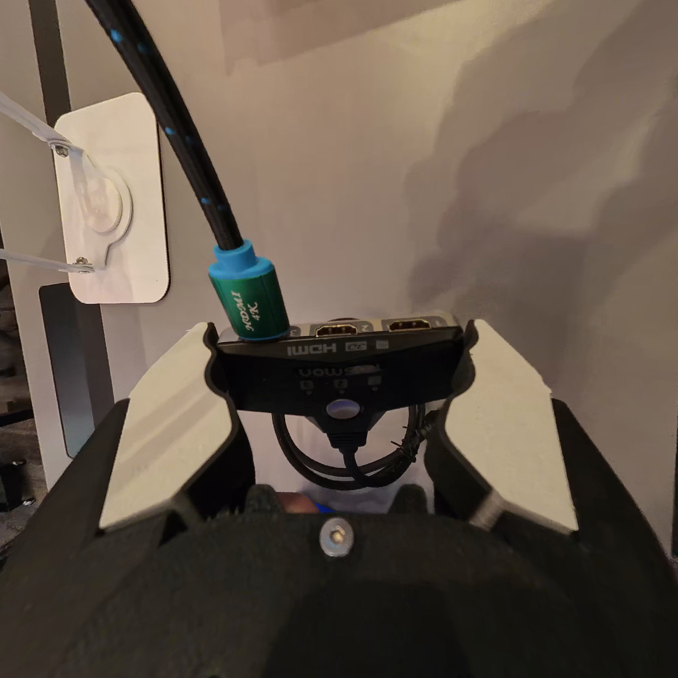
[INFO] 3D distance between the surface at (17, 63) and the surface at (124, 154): 22 centimetres.
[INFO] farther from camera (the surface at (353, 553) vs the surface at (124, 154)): The surface at (124, 154).
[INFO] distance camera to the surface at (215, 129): 29 centimetres.
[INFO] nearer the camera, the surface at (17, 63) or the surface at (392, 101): The surface at (392, 101).
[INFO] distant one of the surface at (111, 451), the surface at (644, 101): The surface at (644, 101).
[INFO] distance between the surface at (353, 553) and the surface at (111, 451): 6 centimetres.
